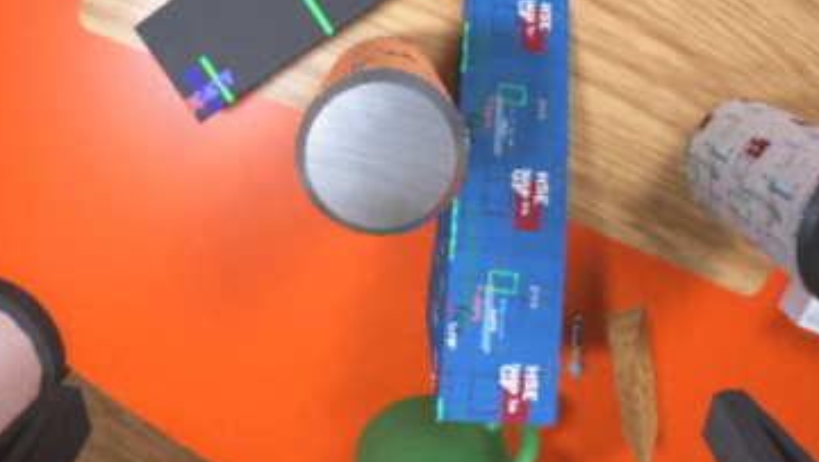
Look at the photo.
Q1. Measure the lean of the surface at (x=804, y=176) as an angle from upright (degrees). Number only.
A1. 0

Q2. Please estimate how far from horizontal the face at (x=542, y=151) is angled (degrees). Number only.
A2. 30

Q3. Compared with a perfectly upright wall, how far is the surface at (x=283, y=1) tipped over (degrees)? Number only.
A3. 90

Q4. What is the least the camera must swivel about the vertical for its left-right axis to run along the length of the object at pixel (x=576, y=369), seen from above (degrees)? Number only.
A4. 88

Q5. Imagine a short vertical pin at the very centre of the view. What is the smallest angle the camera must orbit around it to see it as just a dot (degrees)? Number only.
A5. 20

